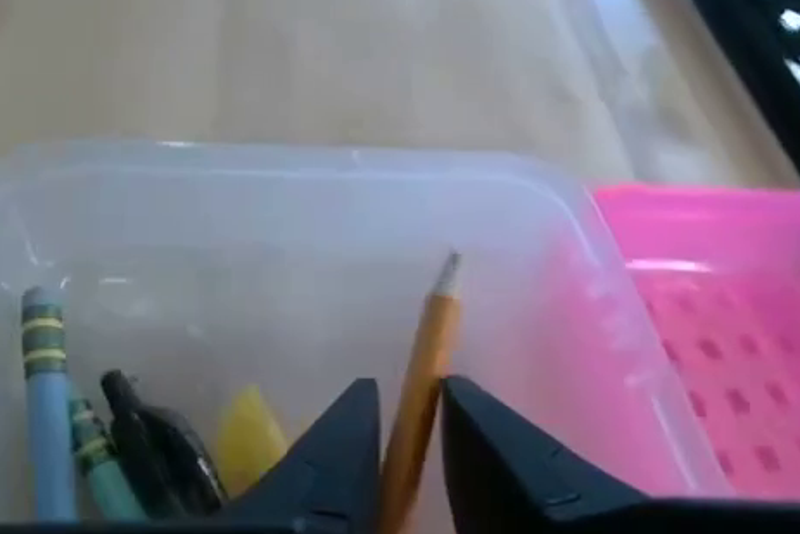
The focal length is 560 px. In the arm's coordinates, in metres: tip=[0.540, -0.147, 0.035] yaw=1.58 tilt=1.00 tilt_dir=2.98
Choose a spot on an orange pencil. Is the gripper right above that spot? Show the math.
Orange pencil: at (432, 339)
Going straight down, the gripper lands at: (364, 453)
Gap right in the image: about 0.002 m
Gap up in the image: about 0.008 m
Image right, in the arm's axes = (cos(yaw), sin(yaw)) = (cos(1.58), sin(1.58)) = (-0.009, 1.000)
Image up, in the arm's axes = (-sin(yaw), cos(yaw)) = (-1.000, -0.009)
Move = gap right * image right + gap up * image up = 0.002 * (-0.009, 1.000) + 0.008 * (-1.000, -0.009) = (-0.008, 0.002) m
Target = tip + move = (0.540, -0.147) + (-0.008, 0.002) = (0.532, -0.145) m
Length of the move = sqrt((-0.008)^2 + 0.002^2) = 0.008 m
Lined up (within 0.02 m)? 0.008 < 0.02, so yes
